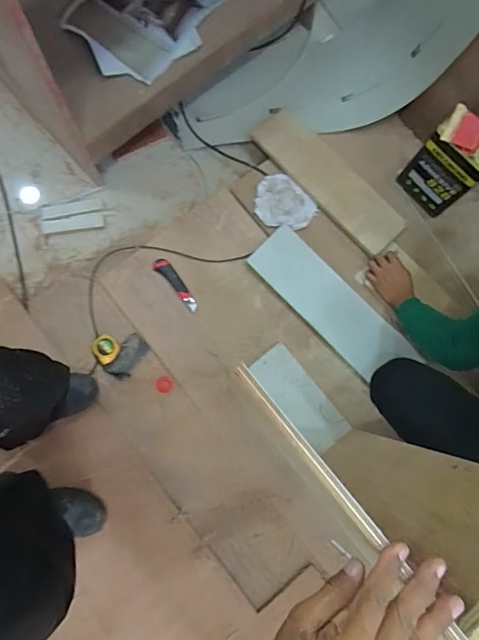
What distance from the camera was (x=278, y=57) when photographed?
1.345m

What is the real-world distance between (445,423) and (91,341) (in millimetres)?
887

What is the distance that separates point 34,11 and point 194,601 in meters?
1.461

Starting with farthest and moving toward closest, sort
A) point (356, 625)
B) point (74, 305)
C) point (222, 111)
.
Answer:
point (222, 111), point (74, 305), point (356, 625)

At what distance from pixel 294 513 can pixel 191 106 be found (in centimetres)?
119.3

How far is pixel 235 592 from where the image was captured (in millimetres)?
1100

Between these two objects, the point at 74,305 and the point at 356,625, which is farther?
the point at 74,305

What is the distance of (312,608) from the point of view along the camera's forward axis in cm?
34.8

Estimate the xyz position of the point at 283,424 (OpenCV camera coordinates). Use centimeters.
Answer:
(3.8, 9.1, 37.8)

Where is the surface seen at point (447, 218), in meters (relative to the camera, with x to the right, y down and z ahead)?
(0.610, -0.298, 1.273)

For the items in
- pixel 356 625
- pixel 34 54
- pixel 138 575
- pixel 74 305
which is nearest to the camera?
pixel 356 625

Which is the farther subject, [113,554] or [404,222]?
[404,222]

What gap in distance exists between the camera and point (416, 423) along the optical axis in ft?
3.133

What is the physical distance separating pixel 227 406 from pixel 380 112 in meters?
0.947

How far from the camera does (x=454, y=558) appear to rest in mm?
444

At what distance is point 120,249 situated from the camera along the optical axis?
1220 mm

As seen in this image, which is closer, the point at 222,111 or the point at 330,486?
the point at 330,486

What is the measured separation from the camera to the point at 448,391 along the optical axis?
90.8 centimetres

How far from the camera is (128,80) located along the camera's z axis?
1091 millimetres

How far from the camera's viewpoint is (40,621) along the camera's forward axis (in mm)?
571

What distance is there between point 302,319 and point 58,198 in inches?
31.43

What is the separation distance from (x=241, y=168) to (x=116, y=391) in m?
0.727

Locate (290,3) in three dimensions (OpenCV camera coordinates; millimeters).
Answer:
(139, -867, 1192)
